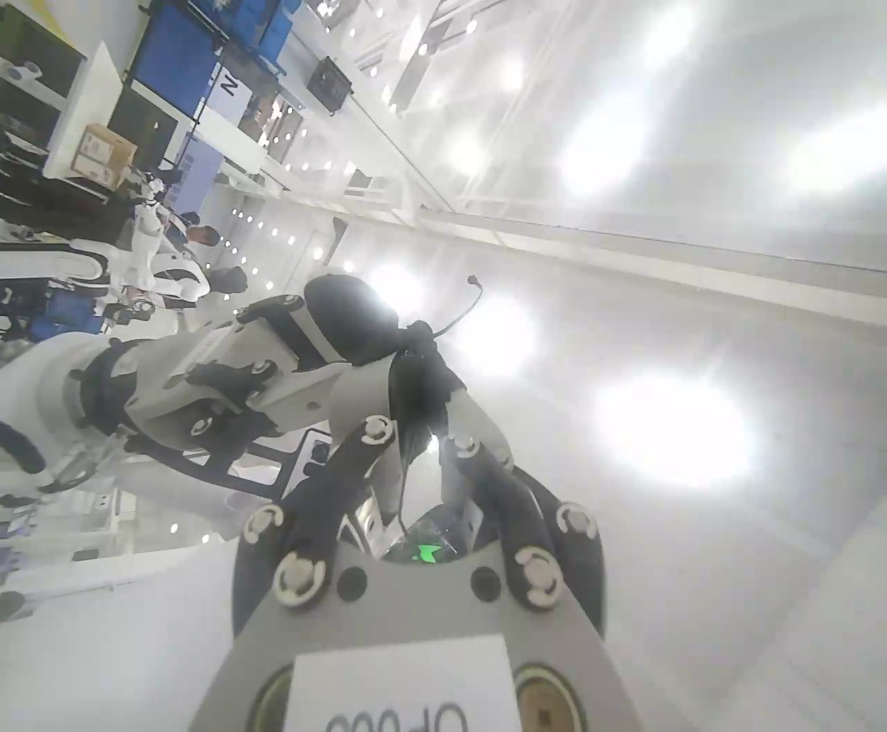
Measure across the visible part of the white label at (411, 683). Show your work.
Real span: about 3.9 cm
Endpoints: (292, 683), (513, 683)
Span in pixels = 513 - 292 = 221 px
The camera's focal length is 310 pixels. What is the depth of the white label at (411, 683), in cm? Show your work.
Depth = focal length * real span / span in pixels = 310 * 3.9 / 221 = 5.5 cm
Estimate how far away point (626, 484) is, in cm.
188.1
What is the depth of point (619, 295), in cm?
229.2
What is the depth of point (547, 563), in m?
0.069
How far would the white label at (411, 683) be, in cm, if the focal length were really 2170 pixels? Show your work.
Depth = focal length * real span / span in pixels = 2170 * 3.9 / 221 = 38.3 cm
